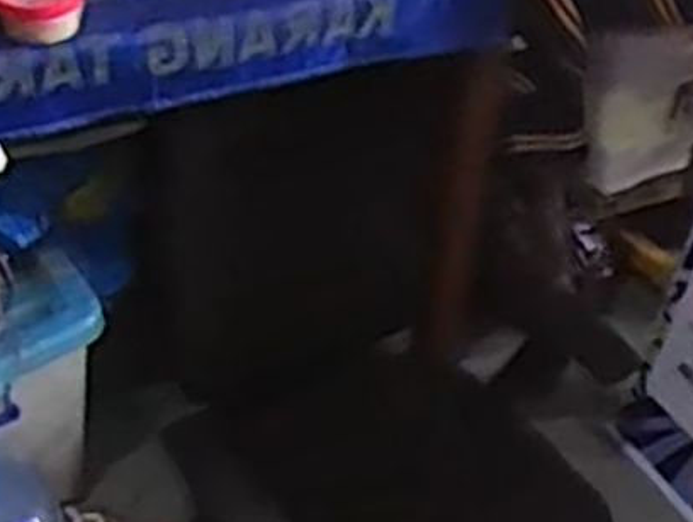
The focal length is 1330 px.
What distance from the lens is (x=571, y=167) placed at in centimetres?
198.0

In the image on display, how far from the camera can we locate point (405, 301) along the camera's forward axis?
2005 millimetres

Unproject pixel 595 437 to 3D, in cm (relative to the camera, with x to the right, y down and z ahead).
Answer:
(39.2, 27.9, 210.3)

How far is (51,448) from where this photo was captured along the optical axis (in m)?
1.778

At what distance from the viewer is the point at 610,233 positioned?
219.4 cm

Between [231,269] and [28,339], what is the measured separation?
379 mm

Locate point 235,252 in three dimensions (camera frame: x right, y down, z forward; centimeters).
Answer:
(-15.6, -1.2, 186.2)

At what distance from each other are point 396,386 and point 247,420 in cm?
50.0

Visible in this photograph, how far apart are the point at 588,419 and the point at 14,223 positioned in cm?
97.1

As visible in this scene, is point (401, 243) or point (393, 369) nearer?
point (401, 243)

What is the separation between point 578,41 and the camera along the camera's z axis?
1758 mm

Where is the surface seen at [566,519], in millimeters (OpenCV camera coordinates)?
(287, 337, 1733)

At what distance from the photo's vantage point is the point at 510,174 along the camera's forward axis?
1940 mm

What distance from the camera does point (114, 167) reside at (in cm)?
171.4

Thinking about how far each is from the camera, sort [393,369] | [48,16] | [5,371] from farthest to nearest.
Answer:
[393,369] > [5,371] > [48,16]

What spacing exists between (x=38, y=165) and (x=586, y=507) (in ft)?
2.717

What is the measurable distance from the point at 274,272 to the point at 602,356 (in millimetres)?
552

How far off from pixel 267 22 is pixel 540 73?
1.405ft

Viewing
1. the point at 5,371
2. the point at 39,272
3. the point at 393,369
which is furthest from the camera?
the point at 393,369

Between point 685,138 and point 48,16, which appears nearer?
point 48,16

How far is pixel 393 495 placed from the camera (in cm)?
175.0

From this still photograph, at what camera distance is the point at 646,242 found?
2.252m

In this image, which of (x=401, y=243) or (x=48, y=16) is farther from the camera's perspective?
(x=401, y=243)
